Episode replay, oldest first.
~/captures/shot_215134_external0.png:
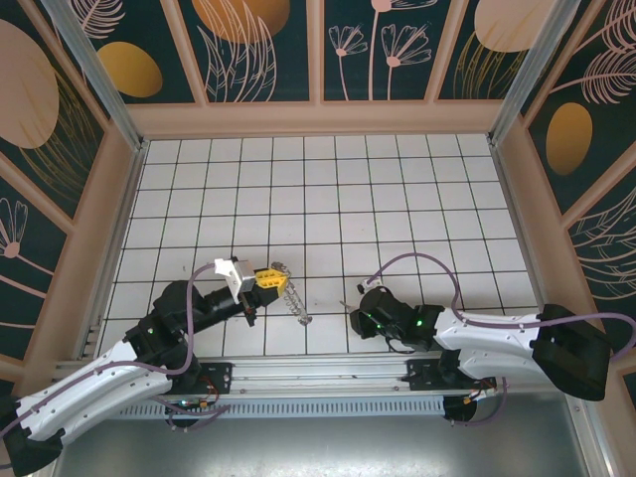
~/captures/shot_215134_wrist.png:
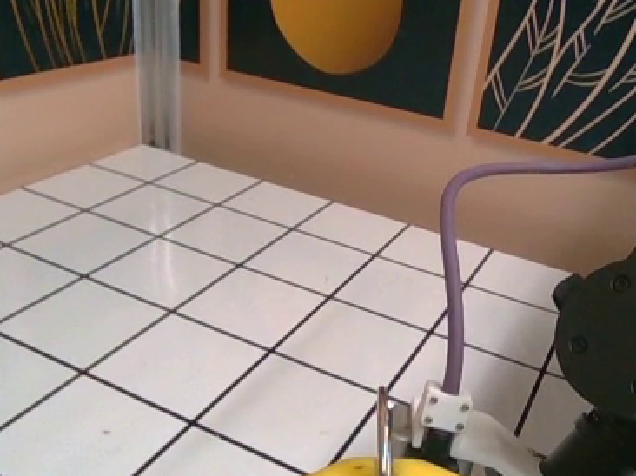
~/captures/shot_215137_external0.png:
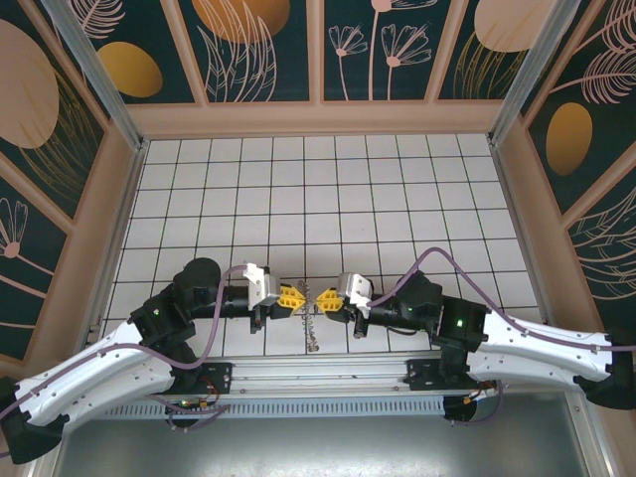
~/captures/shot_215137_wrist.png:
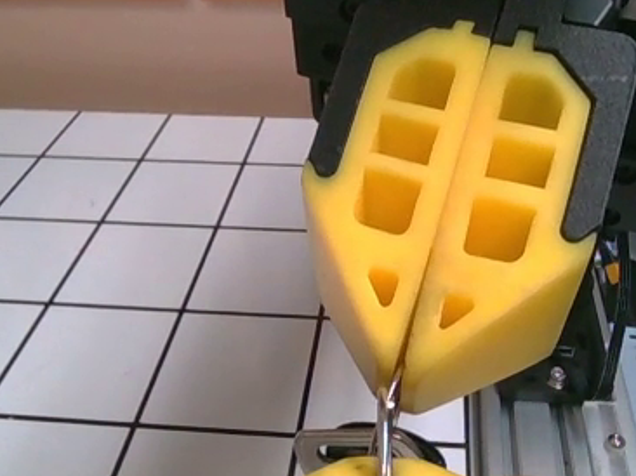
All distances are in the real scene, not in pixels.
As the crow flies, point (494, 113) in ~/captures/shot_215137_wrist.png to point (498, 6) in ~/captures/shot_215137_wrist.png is 2.6 cm.
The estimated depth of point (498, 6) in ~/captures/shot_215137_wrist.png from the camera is 13.0 cm.
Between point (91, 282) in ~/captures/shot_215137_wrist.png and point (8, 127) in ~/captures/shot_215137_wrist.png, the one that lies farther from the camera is point (8, 127) in ~/captures/shot_215137_wrist.png.
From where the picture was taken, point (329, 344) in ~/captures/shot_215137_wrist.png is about 46.3 cm away.
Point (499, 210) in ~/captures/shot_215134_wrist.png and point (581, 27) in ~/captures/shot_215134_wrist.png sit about 22.1 cm from each other.
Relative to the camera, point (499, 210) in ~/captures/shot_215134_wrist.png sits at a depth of 79.2 cm.
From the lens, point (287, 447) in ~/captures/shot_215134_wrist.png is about 46.1 cm away.
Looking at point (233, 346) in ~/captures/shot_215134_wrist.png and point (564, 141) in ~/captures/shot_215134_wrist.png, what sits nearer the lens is point (233, 346) in ~/captures/shot_215134_wrist.png.
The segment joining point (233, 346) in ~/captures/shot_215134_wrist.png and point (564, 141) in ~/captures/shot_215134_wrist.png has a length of 42.5 cm.
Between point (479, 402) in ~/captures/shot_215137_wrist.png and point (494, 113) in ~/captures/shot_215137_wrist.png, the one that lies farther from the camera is point (479, 402) in ~/captures/shot_215137_wrist.png.
